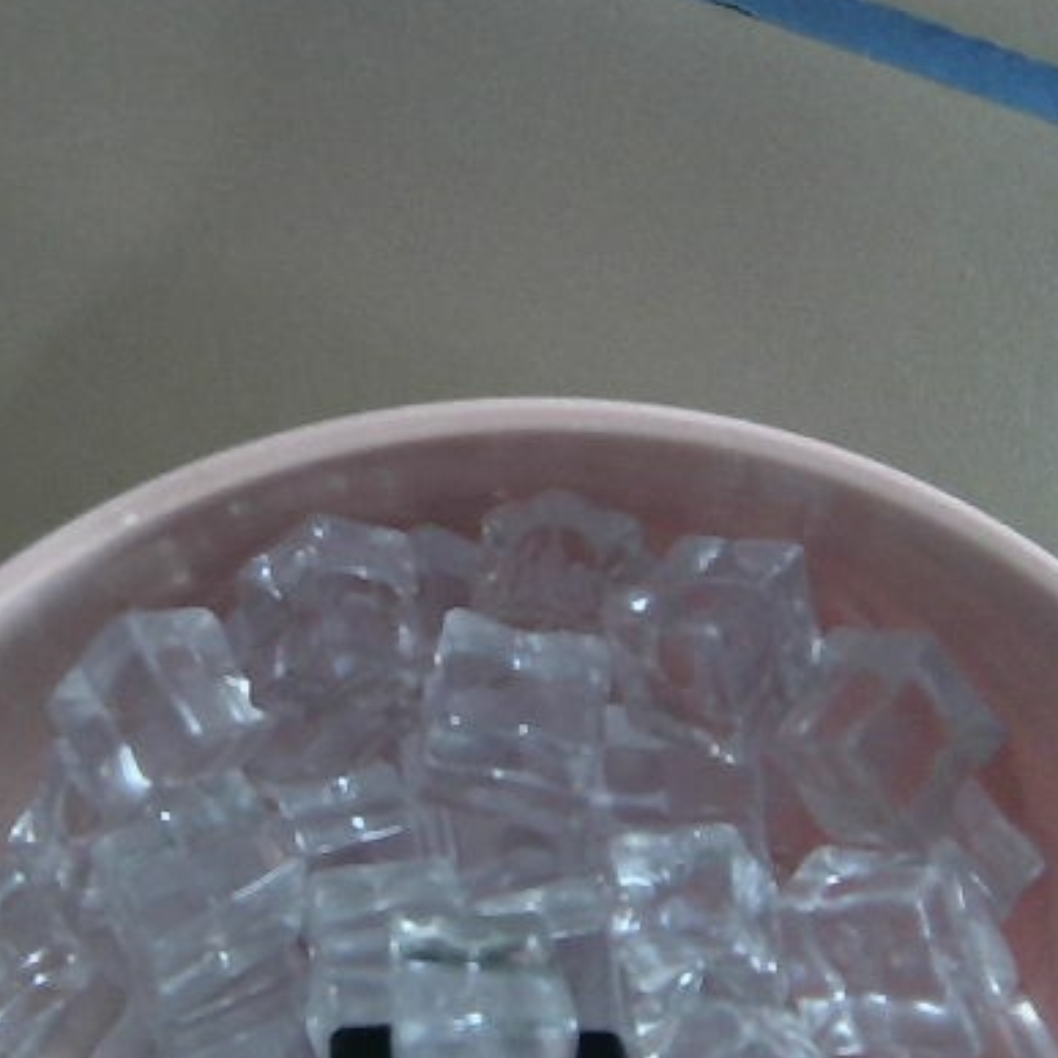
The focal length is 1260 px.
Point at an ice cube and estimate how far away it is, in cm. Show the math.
Position in the image: (151, 712)
Opposite edges: (66, 742), (237, 663)
Apparent size = √((237 − 66)² + (742 − 663)²) = 188 px
Actual size ≈ 2.8 cm
Distance from the camera = focal length × actual size / apparent size = 1260 × 2.8 / 188 = 18.8 cm
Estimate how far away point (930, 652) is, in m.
0.18
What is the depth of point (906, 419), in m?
0.24
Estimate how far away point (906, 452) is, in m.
0.24
